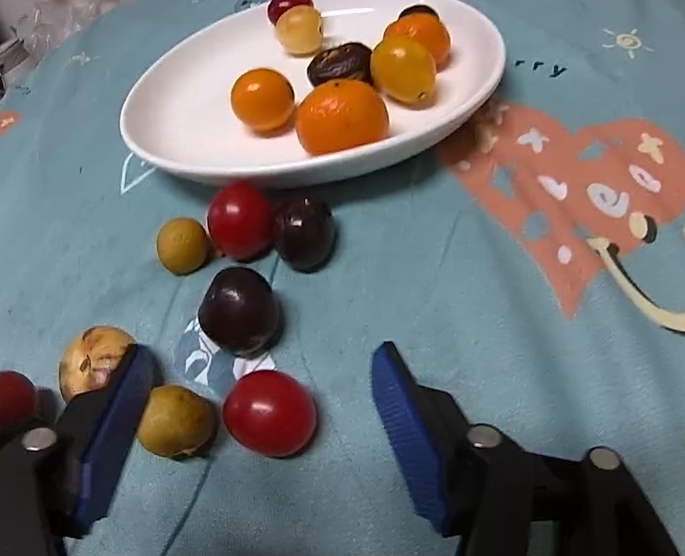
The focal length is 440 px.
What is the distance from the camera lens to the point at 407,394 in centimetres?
9.9

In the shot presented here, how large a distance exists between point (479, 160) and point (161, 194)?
180 mm

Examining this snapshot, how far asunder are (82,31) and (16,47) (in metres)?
0.45

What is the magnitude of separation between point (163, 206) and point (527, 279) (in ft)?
0.64

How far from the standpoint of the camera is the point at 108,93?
1.155ft

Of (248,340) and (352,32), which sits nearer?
(248,340)

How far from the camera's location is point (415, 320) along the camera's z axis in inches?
6.46

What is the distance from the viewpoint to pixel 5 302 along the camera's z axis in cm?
20.7

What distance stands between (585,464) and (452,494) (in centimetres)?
2.9

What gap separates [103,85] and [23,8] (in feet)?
4.28

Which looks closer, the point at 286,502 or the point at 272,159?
the point at 286,502

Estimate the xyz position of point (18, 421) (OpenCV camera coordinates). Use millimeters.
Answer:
(-128, 63, 135)

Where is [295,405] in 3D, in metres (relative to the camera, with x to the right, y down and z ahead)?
(-0.014, 0.041, 0.135)

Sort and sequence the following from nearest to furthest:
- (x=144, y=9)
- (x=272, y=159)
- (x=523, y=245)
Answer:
(x=523, y=245), (x=272, y=159), (x=144, y=9)

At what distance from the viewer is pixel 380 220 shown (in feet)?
0.65

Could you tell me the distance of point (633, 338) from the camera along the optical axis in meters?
0.14

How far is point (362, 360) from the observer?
0.519 feet

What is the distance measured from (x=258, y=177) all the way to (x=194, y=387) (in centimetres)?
9.4

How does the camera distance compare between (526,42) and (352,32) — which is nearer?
(526,42)

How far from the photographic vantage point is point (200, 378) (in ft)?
0.54

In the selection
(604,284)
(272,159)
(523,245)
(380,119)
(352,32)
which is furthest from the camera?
(352,32)

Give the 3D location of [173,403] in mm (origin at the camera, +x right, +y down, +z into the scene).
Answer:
(-57, 44, 138)

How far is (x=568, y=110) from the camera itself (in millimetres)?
218
